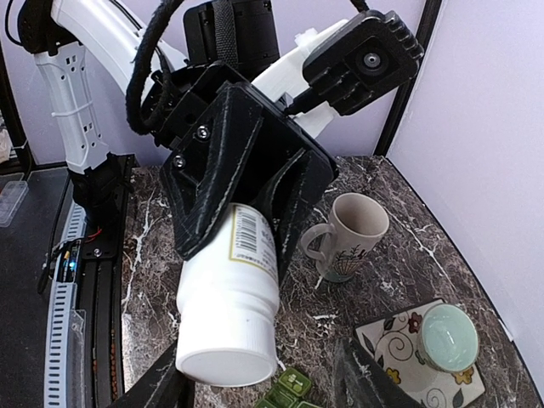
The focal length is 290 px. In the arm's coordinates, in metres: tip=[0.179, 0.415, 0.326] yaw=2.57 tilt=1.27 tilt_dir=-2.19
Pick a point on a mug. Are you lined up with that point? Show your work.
Mug: at (358, 214)
Where the gripper would land, going straight down: (265, 352)
Gap right in the picture ≈ 0.183 m
Gap up in the picture ≈ 0.290 m
Picture right, in the arm's axes = (cos(yaw), sin(yaw)) = (cos(2.57), sin(2.57)) = (-0.841, 0.541)
Picture up, in the arm's axes = (-sin(yaw), cos(yaw)) = (-0.541, -0.841)
Move = gap right * picture right + gap up * picture up = 0.183 * (-0.841, 0.541) + 0.290 * (-0.541, -0.841) = (-0.311, -0.145) m
Goal = tip + move = (0.179, 0.415) + (-0.311, -0.145) = (-0.132, 0.270) m
Length of the move = sqrt((-0.311)^2 + (-0.145)^2) = 0.343 m
Lined up (within 0.02 m)? 0.343 >= 0.02, so no
